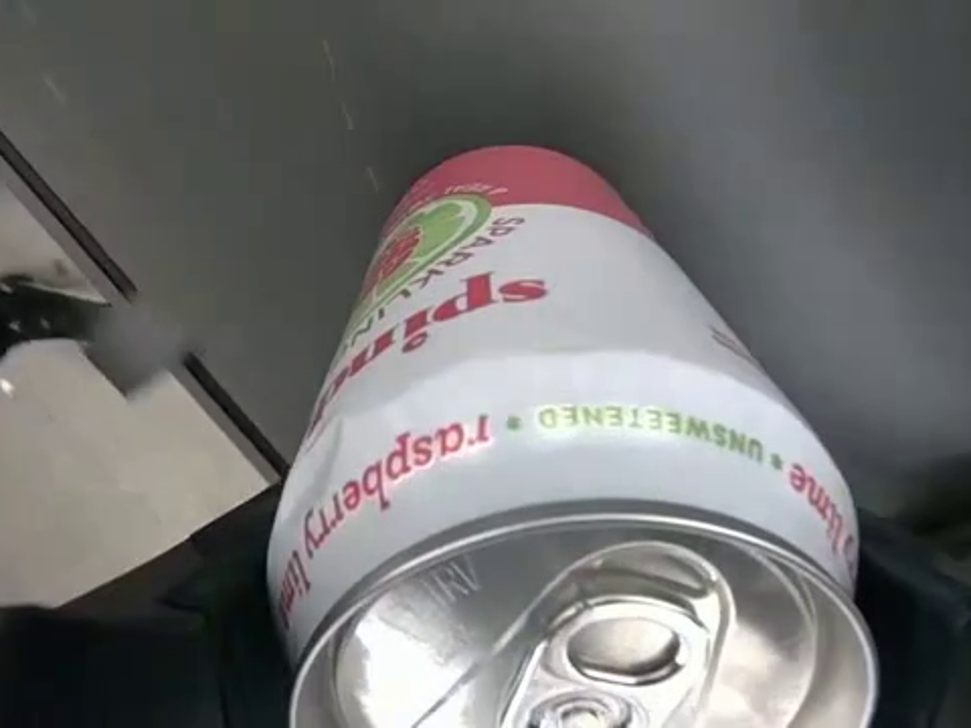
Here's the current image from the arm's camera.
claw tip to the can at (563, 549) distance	4.4cm
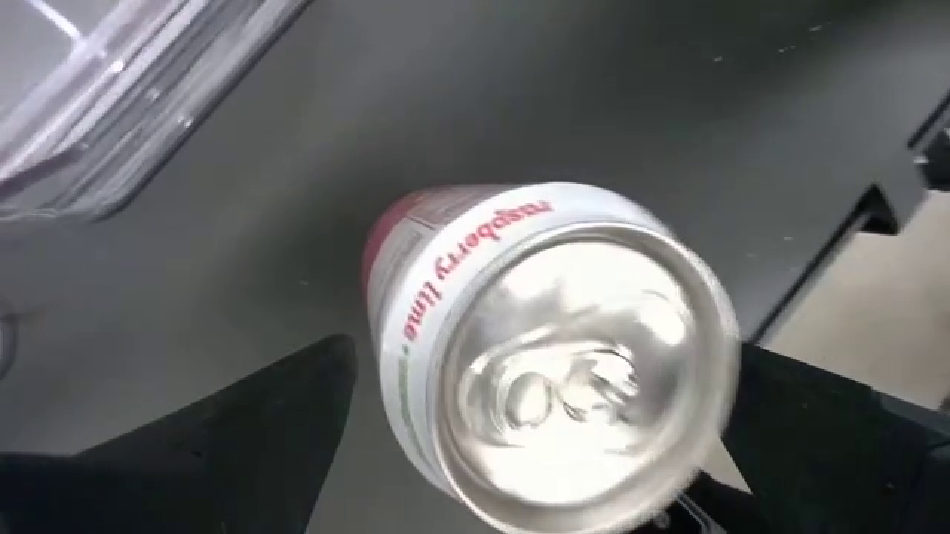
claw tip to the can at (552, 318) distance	3.6cm
